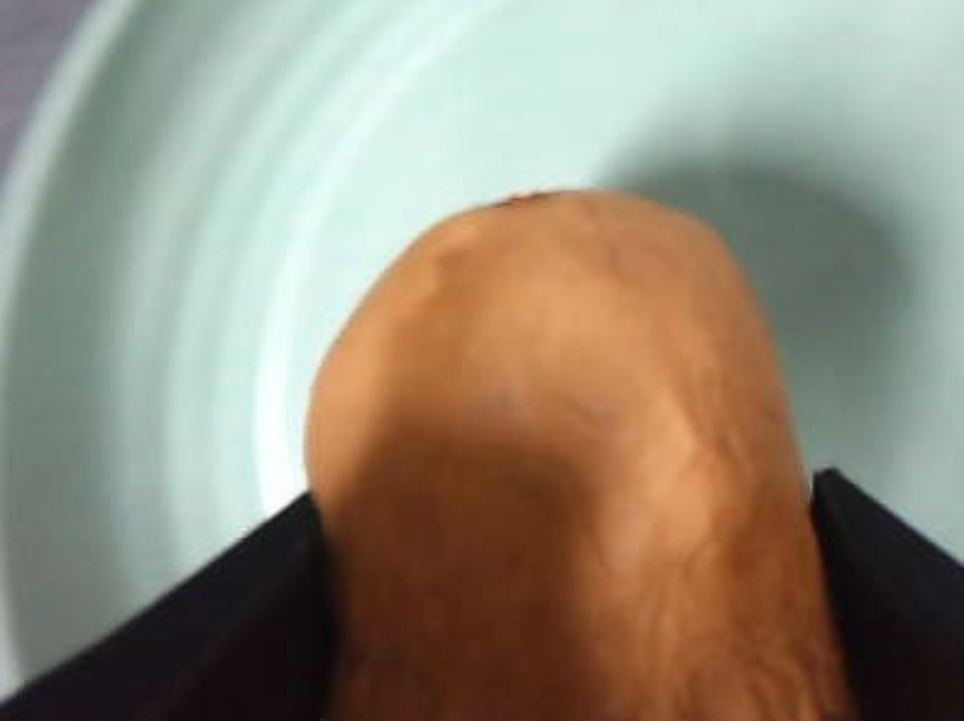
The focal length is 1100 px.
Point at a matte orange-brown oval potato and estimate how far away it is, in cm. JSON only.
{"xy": [590, 646], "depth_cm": 9.4}
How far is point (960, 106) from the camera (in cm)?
14.5
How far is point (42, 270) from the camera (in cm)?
15.2
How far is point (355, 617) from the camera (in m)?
0.100
